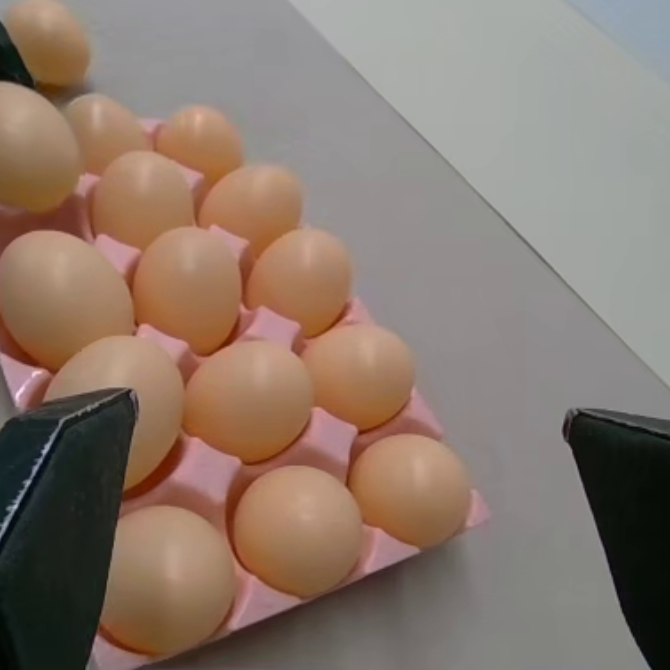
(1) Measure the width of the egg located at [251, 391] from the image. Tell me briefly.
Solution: Approximately 3.9 centimeters.
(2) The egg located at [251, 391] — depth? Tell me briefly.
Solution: Close to 22.2 centimeters.
